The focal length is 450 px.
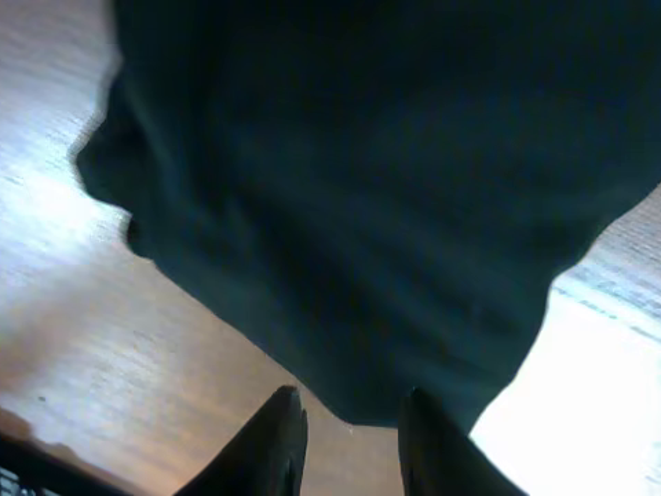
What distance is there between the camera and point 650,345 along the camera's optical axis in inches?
7.64

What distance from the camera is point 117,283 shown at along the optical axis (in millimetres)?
266

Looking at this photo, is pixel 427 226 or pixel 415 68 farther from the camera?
pixel 427 226

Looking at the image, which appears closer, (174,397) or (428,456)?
(428,456)

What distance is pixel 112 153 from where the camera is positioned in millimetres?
218

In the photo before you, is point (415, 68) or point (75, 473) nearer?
point (415, 68)

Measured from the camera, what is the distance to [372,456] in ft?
0.896

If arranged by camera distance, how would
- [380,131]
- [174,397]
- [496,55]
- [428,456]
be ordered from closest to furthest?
[428,456], [496,55], [380,131], [174,397]

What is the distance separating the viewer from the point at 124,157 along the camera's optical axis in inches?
8.53

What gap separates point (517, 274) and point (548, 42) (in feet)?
0.301

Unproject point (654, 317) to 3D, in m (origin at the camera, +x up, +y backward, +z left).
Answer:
(-0.030, -0.188, -0.142)

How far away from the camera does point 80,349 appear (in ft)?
0.991

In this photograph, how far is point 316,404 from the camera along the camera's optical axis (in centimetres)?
26.6

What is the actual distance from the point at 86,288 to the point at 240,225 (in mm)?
130

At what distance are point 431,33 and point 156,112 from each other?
12.0 cm

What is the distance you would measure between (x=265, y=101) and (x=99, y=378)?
23.4 cm

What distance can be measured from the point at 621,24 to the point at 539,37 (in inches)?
1.02

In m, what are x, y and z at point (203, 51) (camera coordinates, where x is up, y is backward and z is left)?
(0.082, -0.187, 0.053)

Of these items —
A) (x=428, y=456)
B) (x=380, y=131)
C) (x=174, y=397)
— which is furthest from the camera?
(x=174, y=397)

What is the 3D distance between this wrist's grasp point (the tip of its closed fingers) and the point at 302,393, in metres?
0.179

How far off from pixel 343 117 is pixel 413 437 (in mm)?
135

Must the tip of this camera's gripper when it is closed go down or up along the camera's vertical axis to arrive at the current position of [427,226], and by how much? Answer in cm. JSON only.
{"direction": "up", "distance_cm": 4.4}

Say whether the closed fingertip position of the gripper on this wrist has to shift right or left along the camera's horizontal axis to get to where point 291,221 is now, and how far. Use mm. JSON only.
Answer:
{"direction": "left", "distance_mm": 21}

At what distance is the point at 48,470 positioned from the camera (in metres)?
0.373

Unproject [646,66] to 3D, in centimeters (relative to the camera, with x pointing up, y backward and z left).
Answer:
(6.3, -14.8, -10.9)

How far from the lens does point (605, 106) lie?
15.6cm

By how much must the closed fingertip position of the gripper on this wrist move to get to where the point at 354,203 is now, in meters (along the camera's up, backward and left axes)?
(0.054, -0.100, -0.007)
